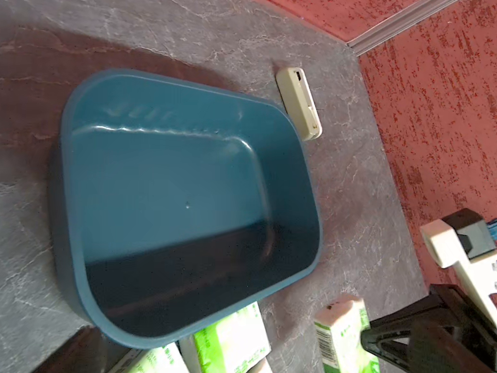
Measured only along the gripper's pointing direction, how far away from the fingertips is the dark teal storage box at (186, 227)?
17.0cm
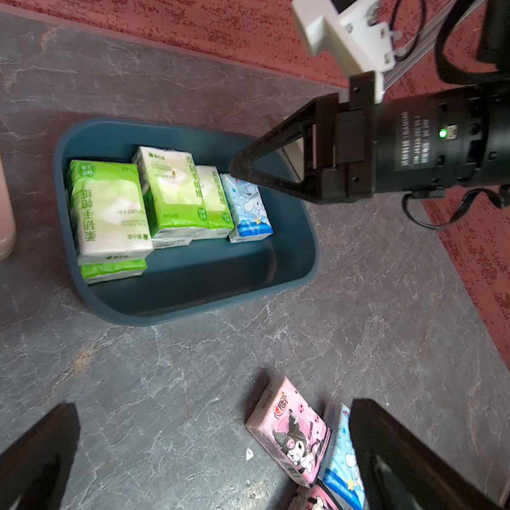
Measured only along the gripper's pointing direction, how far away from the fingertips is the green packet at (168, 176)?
19.2cm
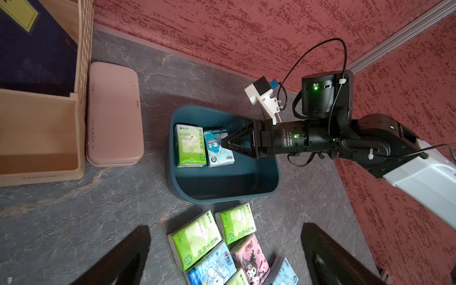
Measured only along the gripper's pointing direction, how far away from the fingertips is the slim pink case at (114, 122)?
16.8cm
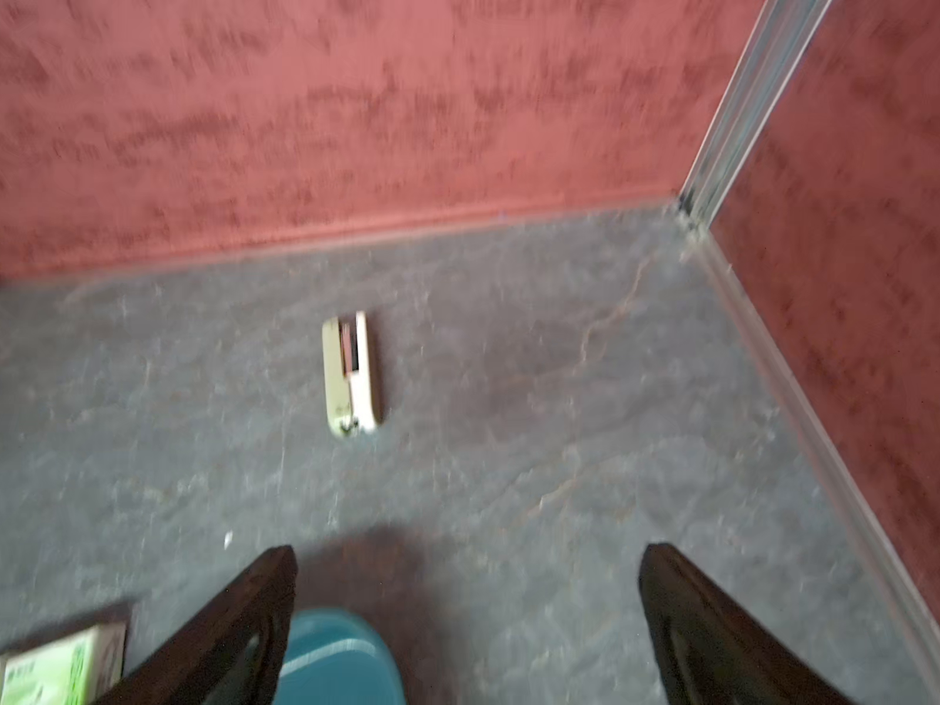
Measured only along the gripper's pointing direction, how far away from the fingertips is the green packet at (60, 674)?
6.7cm
